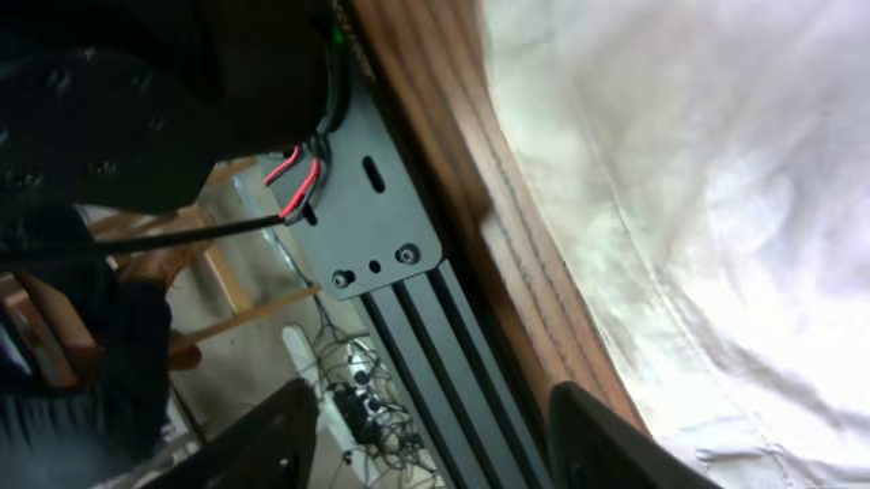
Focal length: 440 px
Distance, please: fingertips to the black metal rail at <407, 326>. Answer in a sentence. -> The distance from the fingertips to the black metal rail at <407, 326> is 11.9 cm.
